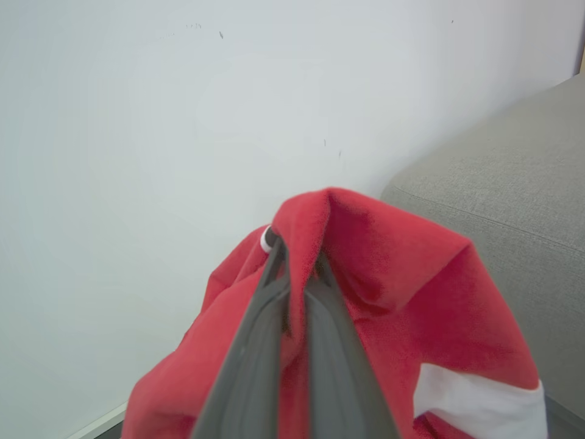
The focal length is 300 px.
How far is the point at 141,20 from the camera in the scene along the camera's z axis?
1.225 ft

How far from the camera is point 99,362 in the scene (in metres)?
0.48

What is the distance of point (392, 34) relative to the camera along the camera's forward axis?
1.974 feet

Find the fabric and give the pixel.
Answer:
(389, 293)

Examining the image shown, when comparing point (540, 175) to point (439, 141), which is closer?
point (540, 175)

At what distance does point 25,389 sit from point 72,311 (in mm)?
149

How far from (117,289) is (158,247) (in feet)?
0.30

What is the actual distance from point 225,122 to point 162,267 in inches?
10.30

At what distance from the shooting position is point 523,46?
873 millimetres

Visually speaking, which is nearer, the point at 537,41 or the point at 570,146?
the point at 570,146

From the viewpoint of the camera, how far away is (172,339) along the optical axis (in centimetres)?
55.1

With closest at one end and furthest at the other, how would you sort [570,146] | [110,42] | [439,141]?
[110,42], [570,146], [439,141]

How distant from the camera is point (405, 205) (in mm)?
495

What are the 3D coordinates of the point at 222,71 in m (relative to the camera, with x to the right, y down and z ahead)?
(-0.103, -0.220, 0.449)

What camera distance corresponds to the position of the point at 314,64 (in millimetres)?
532

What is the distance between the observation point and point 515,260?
370 millimetres

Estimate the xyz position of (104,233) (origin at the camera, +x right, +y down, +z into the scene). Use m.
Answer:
(-0.274, 0.020, 0.429)

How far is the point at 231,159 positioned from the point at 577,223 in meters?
0.48
